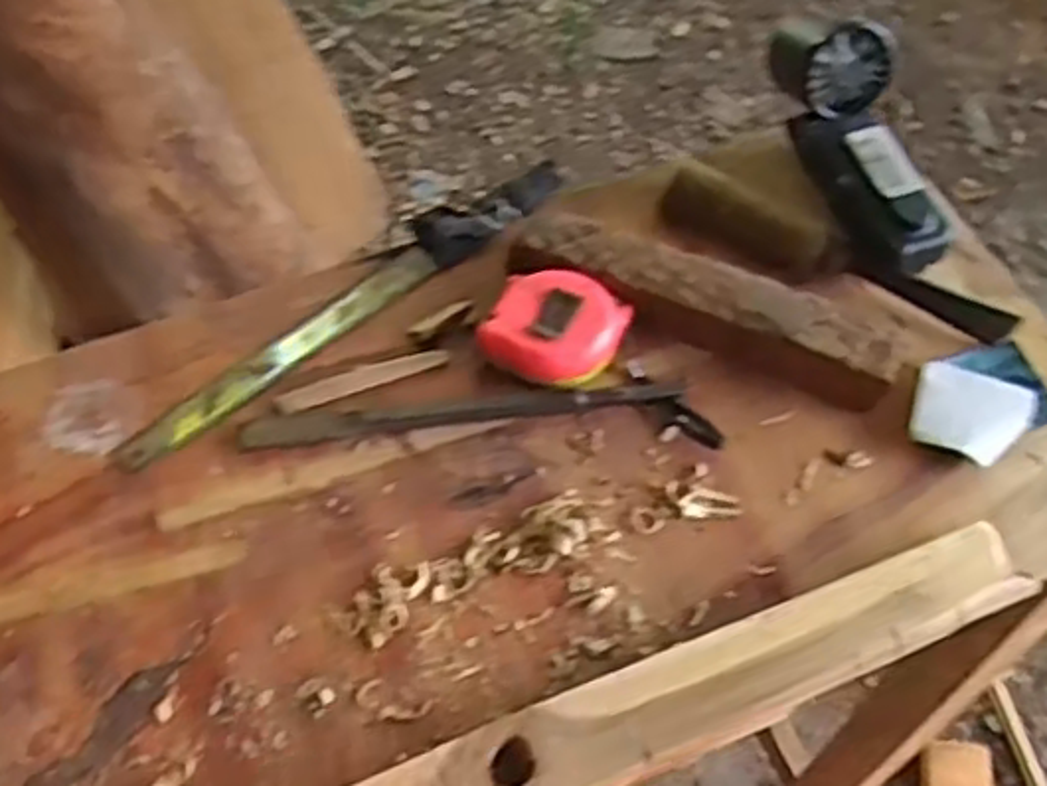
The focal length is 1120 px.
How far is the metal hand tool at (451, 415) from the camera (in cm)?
59.0
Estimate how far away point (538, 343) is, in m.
0.59
